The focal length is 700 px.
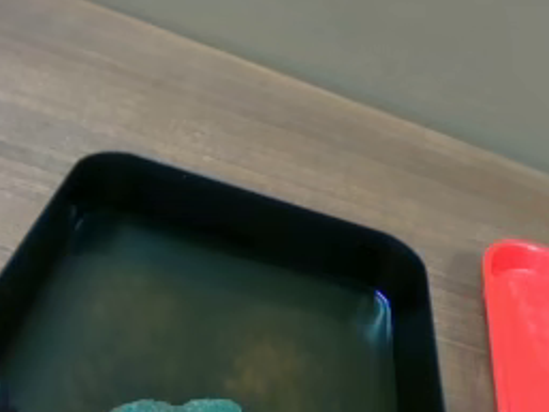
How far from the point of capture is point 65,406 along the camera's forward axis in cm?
28.7

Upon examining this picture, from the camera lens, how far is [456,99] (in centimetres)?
60.9

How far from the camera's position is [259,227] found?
376 mm

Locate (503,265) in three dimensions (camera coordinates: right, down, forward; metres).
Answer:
(0.153, 0.040, 0.453)

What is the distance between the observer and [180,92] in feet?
1.732

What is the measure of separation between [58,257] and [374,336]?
0.163m

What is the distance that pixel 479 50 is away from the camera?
58.0cm

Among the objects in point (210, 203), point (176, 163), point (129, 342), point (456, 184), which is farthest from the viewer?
point (456, 184)

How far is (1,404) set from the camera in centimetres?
10.1

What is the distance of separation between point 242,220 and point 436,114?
308 mm

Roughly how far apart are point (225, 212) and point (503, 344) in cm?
17.7

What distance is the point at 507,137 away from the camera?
0.620 meters

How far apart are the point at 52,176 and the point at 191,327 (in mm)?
131

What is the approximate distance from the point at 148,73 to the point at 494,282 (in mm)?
298

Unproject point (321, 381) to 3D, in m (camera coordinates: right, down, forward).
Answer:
(0.023, 0.083, 0.334)

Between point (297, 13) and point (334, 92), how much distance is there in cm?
7.6

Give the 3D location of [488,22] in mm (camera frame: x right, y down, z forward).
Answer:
(182, -156, 566)

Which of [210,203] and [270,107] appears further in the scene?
[270,107]

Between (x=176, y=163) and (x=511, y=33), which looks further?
(x=511, y=33)

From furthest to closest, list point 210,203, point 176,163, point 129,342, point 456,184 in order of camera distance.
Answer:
point 456,184 > point 176,163 > point 210,203 > point 129,342

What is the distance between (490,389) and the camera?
363 millimetres

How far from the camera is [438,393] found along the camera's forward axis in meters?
0.300

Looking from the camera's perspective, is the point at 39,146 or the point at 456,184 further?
the point at 456,184
